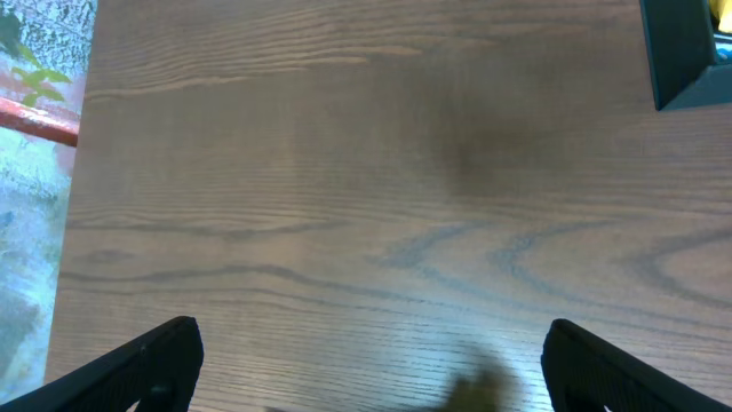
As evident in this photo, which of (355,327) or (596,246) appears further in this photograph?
(355,327)

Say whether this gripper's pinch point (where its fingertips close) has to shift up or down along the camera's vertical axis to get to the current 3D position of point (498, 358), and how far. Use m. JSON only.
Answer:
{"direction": "down", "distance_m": 0.103}

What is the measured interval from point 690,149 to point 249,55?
468 millimetres

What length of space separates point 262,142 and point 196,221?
0.129 m

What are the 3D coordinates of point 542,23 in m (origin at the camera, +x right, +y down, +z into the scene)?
(0.169, -0.178, 0.358)

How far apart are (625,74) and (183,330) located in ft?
1.292

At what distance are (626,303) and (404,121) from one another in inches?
10.20

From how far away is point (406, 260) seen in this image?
0.369 m

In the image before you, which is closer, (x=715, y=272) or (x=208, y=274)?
(x=715, y=272)

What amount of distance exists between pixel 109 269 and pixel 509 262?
0.498 metres

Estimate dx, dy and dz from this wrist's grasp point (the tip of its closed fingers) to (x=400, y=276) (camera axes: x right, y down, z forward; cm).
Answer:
(3.3, 3.5, 27.4)

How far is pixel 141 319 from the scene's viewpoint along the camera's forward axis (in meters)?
0.462

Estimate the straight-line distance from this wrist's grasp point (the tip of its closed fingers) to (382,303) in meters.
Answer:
0.283

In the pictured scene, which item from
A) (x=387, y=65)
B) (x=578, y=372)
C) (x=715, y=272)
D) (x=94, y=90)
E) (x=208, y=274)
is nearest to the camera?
(x=578, y=372)

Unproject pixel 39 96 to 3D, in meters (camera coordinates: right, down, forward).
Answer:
(-0.522, -0.174, 0.582)

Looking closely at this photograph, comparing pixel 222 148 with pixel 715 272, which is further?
pixel 222 148

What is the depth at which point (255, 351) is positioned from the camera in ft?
1.337

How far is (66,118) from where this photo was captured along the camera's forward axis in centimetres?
61.8

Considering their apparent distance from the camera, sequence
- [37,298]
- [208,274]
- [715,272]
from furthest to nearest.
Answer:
1. [37,298]
2. [208,274]
3. [715,272]

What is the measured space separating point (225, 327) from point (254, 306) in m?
0.045

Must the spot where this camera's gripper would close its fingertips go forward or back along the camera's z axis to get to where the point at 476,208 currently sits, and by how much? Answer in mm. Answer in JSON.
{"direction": "forward", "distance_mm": 260}

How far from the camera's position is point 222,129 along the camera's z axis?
46.1 centimetres

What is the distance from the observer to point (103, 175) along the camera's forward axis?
51.5cm

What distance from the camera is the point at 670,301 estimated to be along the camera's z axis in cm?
29.8

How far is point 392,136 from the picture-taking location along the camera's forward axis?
0.391 metres

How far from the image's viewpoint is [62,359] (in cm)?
49.4

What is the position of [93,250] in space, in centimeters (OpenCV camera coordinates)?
(-37.7, 5.9, 50.3)
